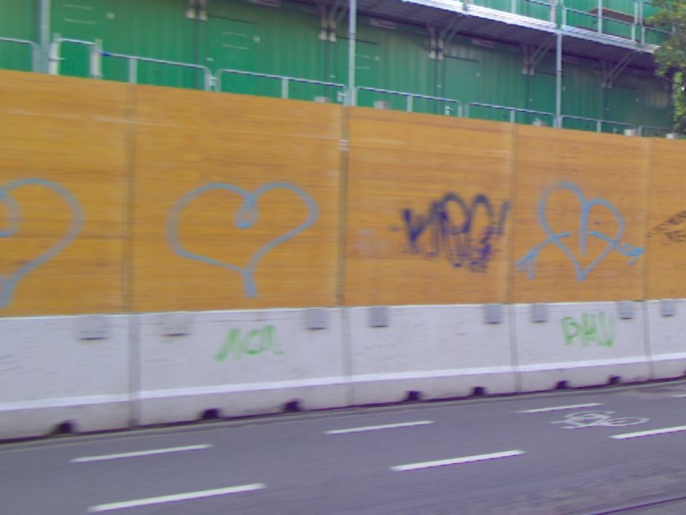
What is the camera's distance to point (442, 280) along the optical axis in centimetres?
896

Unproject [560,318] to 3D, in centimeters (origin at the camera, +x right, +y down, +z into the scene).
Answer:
(260, 71, 942)

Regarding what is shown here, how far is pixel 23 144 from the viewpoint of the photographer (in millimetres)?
7593

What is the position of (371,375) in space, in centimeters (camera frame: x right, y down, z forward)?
(32, 118, 854)

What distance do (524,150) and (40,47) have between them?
7656 mm

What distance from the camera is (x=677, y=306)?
10.1 metres

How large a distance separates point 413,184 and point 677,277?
3980 mm

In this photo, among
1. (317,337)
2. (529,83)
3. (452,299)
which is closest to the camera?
(317,337)

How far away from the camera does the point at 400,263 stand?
8.79m

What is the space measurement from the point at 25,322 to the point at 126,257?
0.95 meters

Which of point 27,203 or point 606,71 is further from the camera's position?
point 606,71

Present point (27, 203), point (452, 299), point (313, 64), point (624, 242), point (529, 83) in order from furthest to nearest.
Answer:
point (529, 83) > point (313, 64) > point (624, 242) > point (452, 299) > point (27, 203)

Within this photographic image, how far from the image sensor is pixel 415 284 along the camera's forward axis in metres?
8.87

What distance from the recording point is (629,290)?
386 inches

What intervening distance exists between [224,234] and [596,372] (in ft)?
15.2

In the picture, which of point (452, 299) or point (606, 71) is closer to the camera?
point (452, 299)

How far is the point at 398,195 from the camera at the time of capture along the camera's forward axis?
8.73 meters

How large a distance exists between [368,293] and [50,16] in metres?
8.24

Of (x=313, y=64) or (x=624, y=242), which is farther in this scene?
(x=313, y=64)

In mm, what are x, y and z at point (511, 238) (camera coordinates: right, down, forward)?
(1946, -203, 9201)

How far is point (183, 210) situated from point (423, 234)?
8.12ft

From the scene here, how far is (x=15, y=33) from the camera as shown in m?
13.8

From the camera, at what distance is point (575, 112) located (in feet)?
61.3
